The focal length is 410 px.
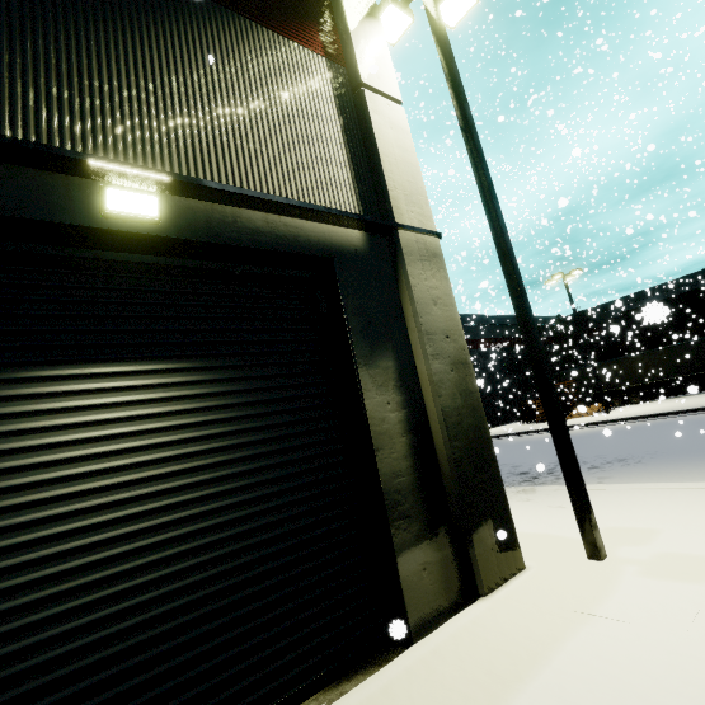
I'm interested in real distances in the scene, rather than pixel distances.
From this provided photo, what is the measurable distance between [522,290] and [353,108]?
3.87 meters

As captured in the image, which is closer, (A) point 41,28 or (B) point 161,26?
(A) point 41,28

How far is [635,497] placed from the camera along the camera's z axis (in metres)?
7.47

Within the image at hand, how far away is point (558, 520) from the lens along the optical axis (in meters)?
7.13

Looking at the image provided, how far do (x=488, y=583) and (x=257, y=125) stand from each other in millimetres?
6307

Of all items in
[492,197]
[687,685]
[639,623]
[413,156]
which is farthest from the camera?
[413,156]

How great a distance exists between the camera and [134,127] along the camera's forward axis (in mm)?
4064

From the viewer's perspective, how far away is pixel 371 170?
20.0ft

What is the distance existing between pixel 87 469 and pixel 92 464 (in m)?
0.05

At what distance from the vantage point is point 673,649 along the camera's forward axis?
3.29m

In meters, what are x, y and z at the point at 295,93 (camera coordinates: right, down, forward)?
(-0.80, -3.65, 5.59)

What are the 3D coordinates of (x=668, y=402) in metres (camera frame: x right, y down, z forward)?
(20.56, 3.17, 26.02)

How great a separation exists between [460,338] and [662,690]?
13.3ft

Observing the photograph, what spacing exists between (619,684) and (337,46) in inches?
335

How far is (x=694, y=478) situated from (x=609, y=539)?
4907 millimetres

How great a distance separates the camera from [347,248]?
5376 mm

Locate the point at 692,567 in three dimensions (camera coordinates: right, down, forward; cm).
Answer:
(377, 236, 450)

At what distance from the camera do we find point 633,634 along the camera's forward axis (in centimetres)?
357

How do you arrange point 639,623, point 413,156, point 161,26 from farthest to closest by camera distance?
point 413,156
point 161,26
point 639,623

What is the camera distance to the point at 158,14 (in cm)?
459

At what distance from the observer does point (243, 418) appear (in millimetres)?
4299

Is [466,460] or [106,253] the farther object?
[466,460]

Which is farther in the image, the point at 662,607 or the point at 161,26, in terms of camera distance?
the point at 161,26
